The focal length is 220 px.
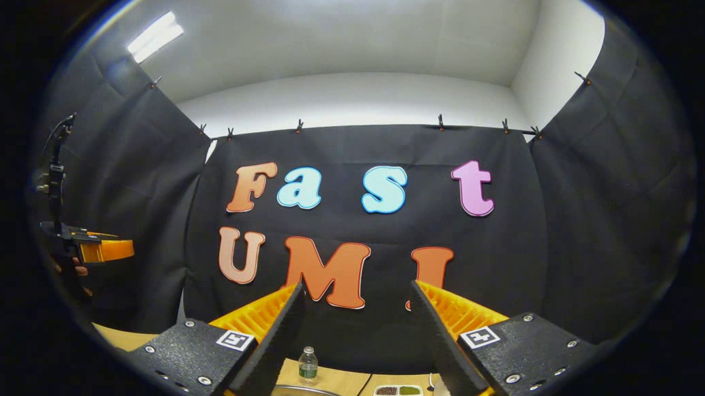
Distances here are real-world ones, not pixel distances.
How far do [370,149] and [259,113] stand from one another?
4.543 ft

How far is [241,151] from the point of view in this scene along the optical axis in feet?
3.411

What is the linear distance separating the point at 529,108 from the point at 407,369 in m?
2.137

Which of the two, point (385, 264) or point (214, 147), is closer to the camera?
point (385, 264)

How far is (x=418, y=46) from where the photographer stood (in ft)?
4.449

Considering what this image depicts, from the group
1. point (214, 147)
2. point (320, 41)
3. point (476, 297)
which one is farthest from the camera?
point (320, 41)

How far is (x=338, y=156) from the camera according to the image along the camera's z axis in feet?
2.871

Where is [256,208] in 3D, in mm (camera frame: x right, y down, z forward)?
(-399, 49, 878)

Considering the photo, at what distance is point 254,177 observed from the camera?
0.941 metres

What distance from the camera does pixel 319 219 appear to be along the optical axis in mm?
793

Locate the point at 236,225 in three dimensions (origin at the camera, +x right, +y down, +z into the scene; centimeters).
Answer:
(-50.2, 13.3, 87.3)

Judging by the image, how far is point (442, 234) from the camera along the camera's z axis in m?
0.688

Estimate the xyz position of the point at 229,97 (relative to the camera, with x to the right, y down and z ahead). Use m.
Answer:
(-1.300, -1.234, 1.904)

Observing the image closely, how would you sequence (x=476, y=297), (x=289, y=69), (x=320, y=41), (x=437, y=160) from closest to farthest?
(x=476, y=297) < (x=437, y=160) < (x=320, y=41) < (x=289, y=69)

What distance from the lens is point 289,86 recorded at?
5.907ft

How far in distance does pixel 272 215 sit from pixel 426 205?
0.578m

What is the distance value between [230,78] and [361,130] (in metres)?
1.941

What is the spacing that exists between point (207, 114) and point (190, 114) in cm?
37.6

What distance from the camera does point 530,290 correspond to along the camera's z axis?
53.2cm

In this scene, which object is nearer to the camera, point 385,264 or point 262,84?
point 385,264

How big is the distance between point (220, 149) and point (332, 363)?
1275mm

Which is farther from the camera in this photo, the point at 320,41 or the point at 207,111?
the point at 207,111

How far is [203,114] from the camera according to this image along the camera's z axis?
1.882m
